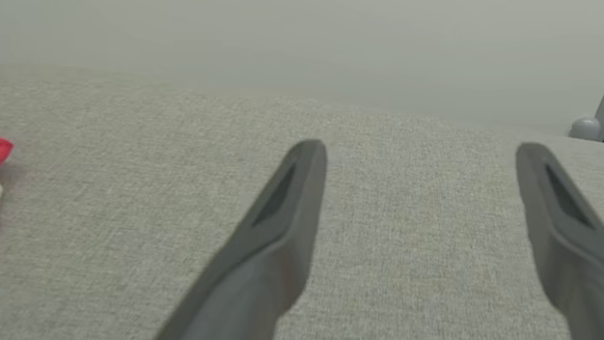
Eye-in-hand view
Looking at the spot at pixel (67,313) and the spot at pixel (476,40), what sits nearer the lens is the spot at pixel (67,313).
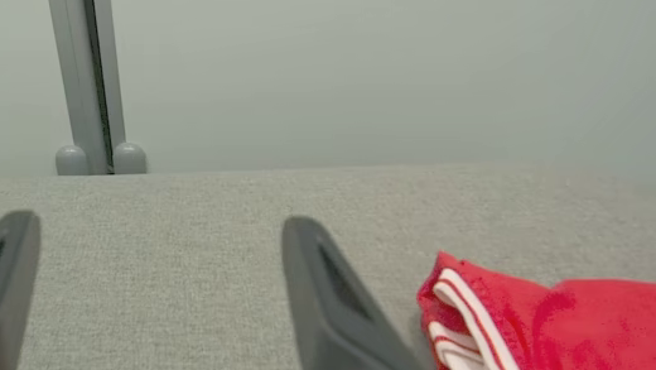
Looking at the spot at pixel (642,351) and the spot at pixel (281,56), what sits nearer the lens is the spot at pixel (642,351).
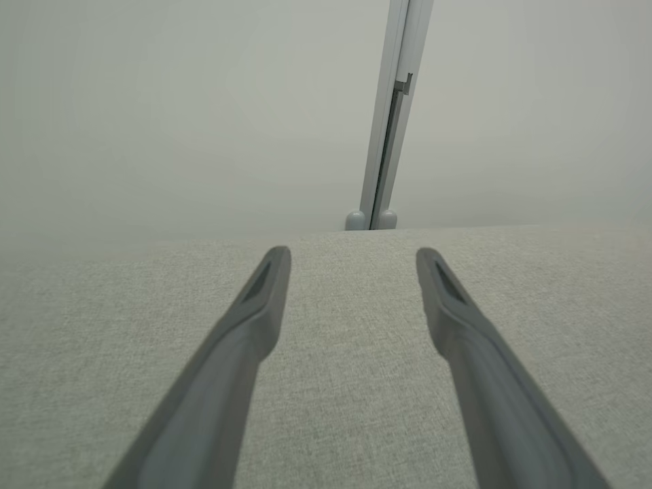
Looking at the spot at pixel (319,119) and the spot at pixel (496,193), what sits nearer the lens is the spot at pixel (319,119).
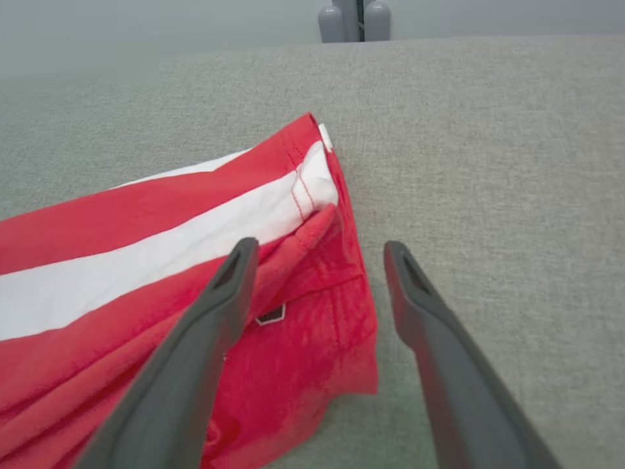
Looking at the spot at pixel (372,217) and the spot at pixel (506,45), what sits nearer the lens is the spot at pixel (372,217).
